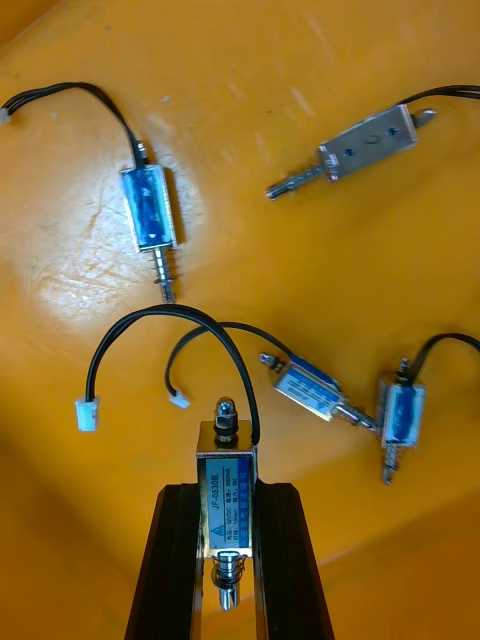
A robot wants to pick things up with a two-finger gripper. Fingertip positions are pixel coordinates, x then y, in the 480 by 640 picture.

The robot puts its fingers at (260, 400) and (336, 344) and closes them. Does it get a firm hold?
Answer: Yes

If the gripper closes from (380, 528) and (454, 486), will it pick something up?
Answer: No

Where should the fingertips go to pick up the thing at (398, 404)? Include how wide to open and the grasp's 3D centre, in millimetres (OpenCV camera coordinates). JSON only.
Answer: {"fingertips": [[303, 435], [451, 374]], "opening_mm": 69, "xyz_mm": [64, 42, 172]}

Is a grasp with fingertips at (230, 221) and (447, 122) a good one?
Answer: Yes

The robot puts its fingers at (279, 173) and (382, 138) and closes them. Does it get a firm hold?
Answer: No

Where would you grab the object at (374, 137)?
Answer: [[312, 111], [348, 206]]

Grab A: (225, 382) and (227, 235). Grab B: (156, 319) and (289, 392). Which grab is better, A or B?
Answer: A

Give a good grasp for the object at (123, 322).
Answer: [[158, 263], [170, 338]]

